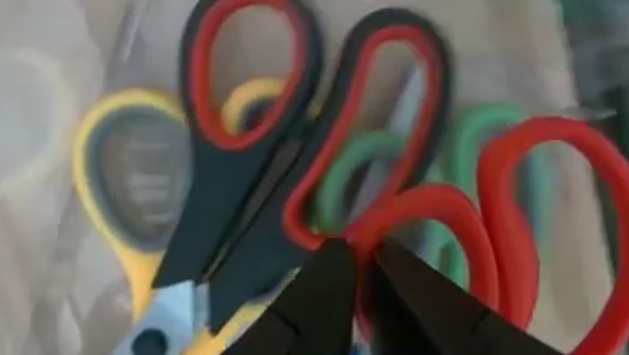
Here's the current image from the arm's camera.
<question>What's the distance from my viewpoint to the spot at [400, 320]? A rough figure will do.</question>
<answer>The image puts the spot at [400, 320] at a depth of 8 cm.</answer>
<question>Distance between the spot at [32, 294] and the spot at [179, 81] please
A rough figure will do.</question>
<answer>Going straight from the spot at [32, 294] to the spot at [179, 81] covers 8 cm.</answer>
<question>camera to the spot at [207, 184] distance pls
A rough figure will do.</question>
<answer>The depth of the spot at [207, 184] is 16 cm.</answer>
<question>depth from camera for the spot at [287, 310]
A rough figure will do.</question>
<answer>The camera is separated from the spot at [287, 310] by 8 cm.</answer>
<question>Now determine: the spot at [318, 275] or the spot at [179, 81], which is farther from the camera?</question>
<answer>Of the spot at [318, 275] and the spot at [179, 81], the camera is farther from the spot at [179, 81].</answer>
